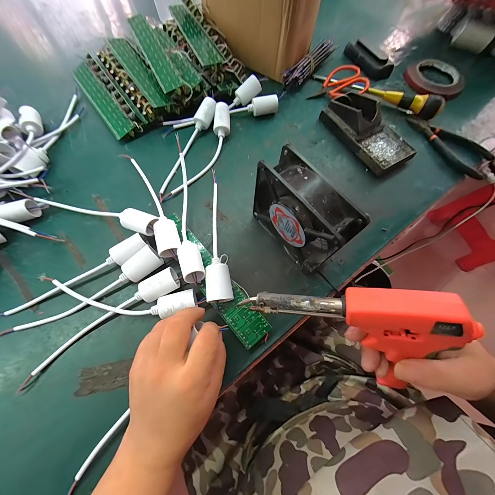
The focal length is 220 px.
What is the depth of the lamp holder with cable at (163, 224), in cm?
31.9
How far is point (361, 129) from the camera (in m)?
0.353
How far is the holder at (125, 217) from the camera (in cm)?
31.1
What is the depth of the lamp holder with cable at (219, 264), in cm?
30.8
